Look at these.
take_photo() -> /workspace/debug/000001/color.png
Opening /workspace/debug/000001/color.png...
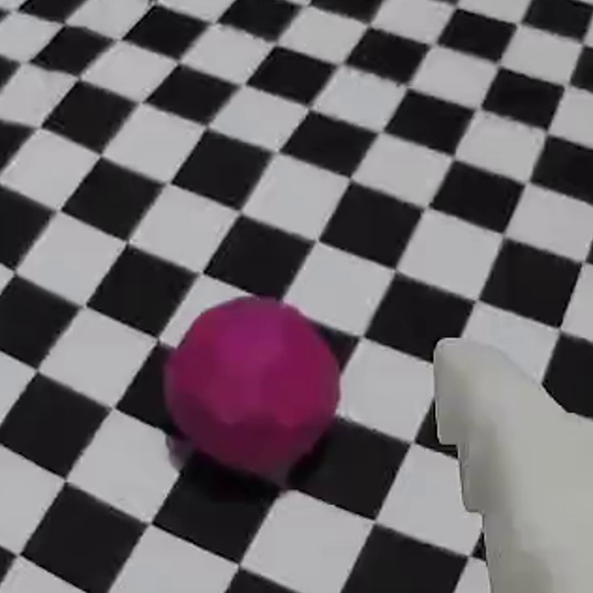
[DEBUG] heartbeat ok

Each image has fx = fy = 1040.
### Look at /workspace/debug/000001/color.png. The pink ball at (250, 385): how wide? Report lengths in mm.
Approximately 32mm

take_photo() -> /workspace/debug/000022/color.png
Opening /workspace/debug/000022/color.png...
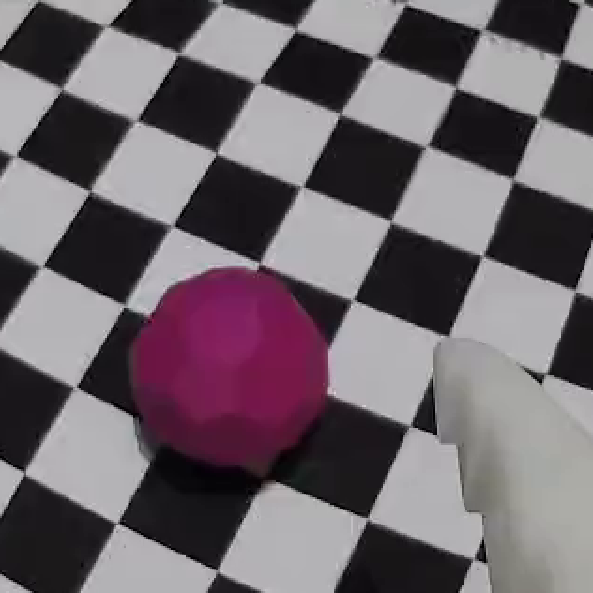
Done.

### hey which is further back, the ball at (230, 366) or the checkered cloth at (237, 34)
The checkered cloth

